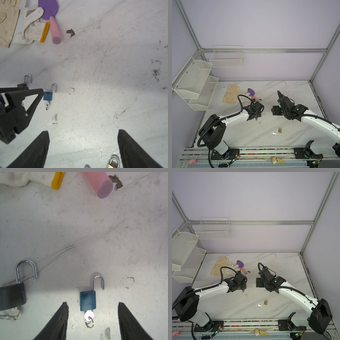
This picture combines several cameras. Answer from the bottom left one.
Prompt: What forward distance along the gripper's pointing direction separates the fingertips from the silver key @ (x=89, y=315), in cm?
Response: 3.3

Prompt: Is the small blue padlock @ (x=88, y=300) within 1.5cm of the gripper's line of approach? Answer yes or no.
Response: No

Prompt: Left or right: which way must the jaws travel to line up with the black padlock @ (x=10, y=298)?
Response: left

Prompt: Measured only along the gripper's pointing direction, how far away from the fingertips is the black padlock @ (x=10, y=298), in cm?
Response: 2.9

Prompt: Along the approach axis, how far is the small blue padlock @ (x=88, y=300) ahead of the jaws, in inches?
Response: 1.4

